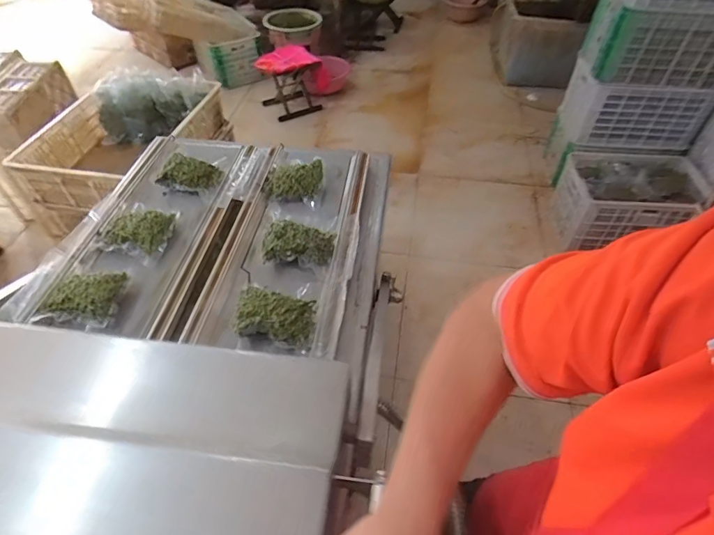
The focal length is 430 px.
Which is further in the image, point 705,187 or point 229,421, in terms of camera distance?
point 705,187

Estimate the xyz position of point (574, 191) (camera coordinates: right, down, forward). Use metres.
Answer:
(0.894, -0.311, 1.772)

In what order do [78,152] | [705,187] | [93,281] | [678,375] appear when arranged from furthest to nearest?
[705,187], [78,152], [93,281], [678,375]

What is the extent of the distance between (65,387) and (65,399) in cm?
1.8

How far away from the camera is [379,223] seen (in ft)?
3.109

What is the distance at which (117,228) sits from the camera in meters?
0.833

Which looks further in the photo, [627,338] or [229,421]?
[229,421]

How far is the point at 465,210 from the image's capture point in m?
2.080

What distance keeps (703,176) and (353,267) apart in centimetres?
174.7

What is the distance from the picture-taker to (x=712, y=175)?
1782 mm

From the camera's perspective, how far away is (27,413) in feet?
1.632

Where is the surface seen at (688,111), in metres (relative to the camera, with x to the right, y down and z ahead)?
(1.409, -0.665, 1.831)

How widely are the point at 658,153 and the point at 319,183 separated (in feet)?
5.843

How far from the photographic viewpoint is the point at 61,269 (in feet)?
2.578

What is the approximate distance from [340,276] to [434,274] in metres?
1.116

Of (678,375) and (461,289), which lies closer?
(678,375)

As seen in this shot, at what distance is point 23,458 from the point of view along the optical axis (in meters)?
0.442

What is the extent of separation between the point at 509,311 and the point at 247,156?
2.712 ft

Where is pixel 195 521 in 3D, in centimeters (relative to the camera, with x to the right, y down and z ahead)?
(-15.3, 24.1, 40.8)

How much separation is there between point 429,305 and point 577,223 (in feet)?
2.317

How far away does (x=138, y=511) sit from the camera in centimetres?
41.2

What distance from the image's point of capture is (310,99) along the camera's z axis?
2.727 m

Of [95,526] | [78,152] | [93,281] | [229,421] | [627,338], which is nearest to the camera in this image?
[627,338]
